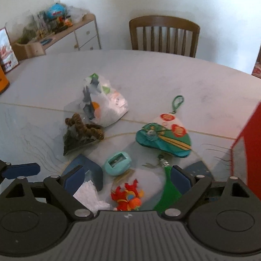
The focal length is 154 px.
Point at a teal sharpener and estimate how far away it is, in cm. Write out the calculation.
Pixel: (117, 163)
Edge pixels: (106, 172), (129, 156)
Size in pixels = √((129 − 106)² + (172 − 156)²) = 28 px
True size ≈ 4.0 cm
Distance = focal length × true size ÷ size in pixels = 154 × 4.0 ÷ 28 = 22.0 cm
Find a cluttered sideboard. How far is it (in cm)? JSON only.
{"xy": [57, 36], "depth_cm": 68.2}
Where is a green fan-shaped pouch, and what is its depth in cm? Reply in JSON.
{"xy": [164, 137], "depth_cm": 20.7}
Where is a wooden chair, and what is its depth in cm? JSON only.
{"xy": [168, 22], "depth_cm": 77.1}
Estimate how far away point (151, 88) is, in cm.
33.1
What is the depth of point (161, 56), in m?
0.425
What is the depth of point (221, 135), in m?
0.240
